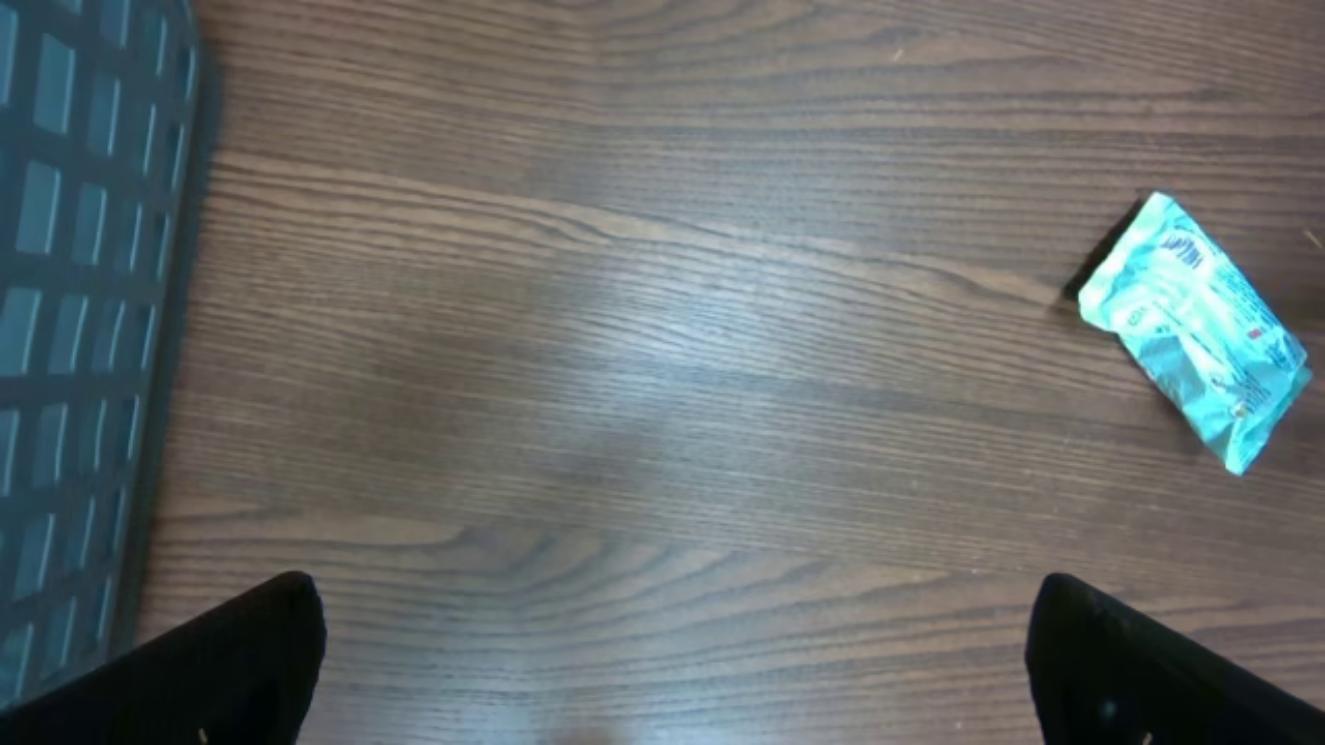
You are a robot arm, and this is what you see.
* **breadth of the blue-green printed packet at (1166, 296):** 7 centimeters
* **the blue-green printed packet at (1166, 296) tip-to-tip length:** 12 centimeters
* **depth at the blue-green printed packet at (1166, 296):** 35 centimeters
